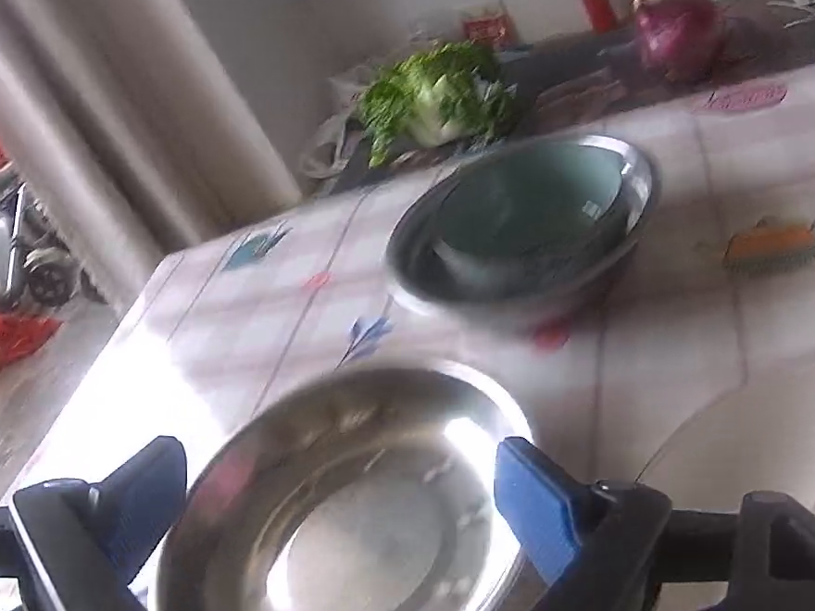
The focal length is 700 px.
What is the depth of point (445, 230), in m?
0.40
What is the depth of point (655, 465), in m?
0.23
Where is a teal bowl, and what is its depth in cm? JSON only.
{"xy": [535, 209], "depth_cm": 41.0}
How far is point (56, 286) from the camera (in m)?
2.31
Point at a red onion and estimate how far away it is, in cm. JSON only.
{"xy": [679, 30], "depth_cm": 54.6}
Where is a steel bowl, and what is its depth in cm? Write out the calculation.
Pixel: (421, 280)
Edge pixels: (389, 289), (658, 186)
Size in the image = √((658 - 389)² + (289 - 186)²) = 288 px
Actual size ≈ 15.7 cm
Depth = focal length × actual size / size in the image = 700 × 15.7 / 288 = 38.2 cm
